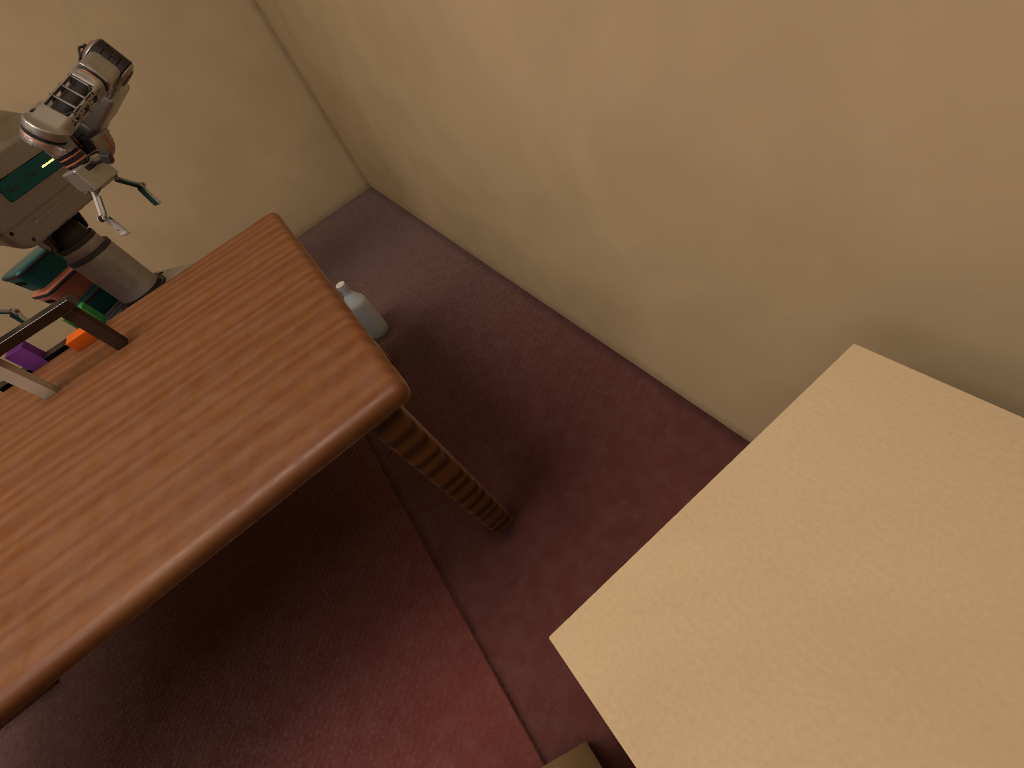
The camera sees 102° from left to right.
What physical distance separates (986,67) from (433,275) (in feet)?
6.321

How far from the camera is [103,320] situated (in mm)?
1198

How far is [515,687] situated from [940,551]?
0.935 metres

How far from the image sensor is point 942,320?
0.546 meters

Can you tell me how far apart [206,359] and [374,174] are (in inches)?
86.38

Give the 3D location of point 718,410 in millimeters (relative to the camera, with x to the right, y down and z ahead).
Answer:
(582, 75, 1162)

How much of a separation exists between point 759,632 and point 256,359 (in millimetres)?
916

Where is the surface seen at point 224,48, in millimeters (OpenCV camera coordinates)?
(-1544, -1802, 2214)

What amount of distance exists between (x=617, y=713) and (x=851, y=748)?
17.1cm

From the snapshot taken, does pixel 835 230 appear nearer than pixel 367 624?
Yes

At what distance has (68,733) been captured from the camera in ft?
4.212

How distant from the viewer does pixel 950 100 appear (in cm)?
40.8

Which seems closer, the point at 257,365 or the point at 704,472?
the point at 257,365

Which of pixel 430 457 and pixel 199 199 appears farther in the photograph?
pixel 199 199

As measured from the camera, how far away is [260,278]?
3.428 feet

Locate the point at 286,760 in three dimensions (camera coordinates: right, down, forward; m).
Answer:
(-0.573, 0.957, 1.048)

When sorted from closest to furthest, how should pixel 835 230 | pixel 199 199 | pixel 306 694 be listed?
pixel 835 230 < pixel 306 694 < pixel 199 199

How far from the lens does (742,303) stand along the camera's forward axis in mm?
815

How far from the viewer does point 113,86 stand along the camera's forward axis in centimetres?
126.0

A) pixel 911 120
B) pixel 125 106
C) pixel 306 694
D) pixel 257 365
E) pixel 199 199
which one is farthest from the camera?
pixel 199 199

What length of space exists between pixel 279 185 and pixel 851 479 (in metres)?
3.241

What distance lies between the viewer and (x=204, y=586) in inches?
56.56

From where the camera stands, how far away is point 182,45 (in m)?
2.124
